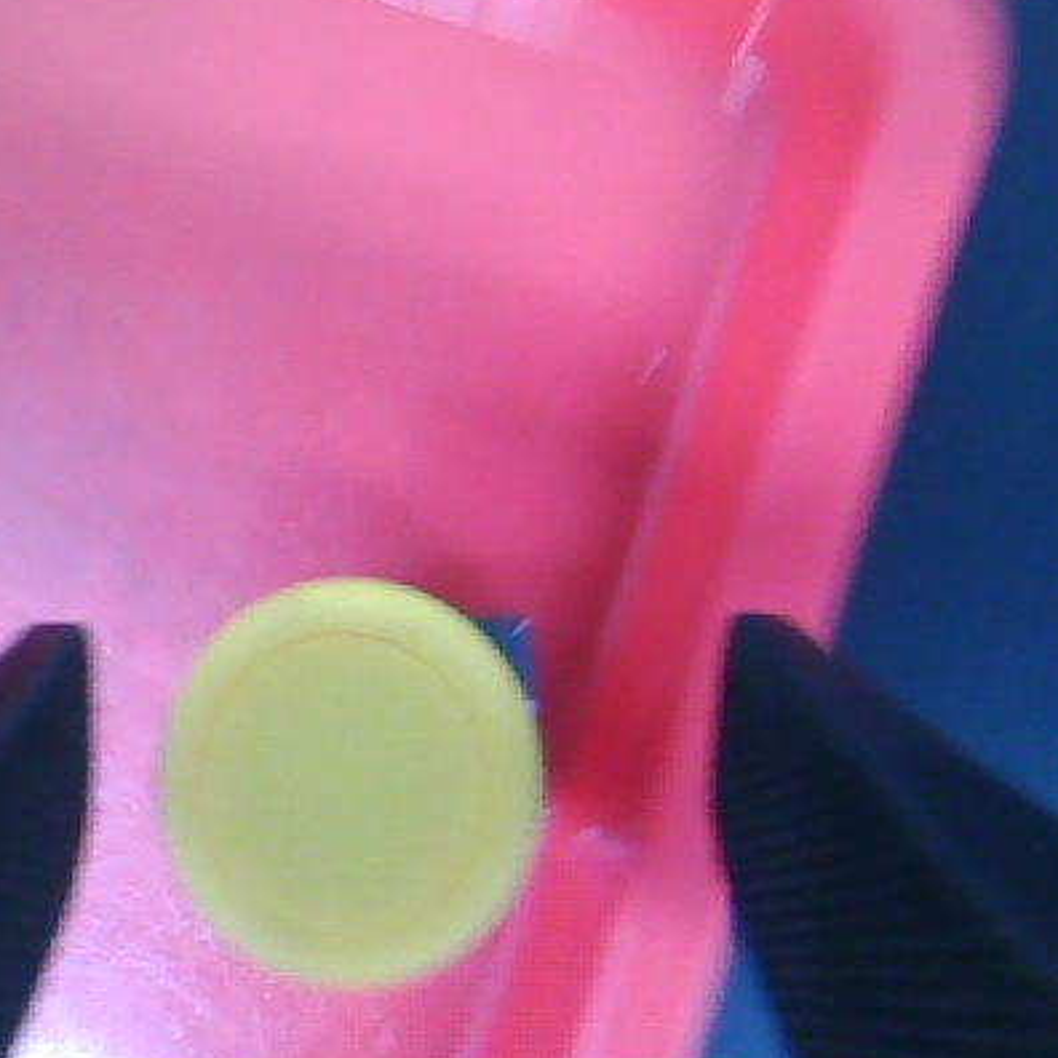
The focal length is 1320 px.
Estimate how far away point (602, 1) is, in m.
0.216
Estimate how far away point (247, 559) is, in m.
0.219
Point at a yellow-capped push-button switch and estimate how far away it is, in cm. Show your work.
Location: (356, 757)
Opposite edges: (351, 581), (351, 984)
Apparent size = 984 - 581 = 403 px
Real size ≈ 4.0 cm
Depth = focal length × real size / apparent size = 1320 × 4.0 / 403 = 13.1 cm
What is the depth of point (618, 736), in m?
0.200
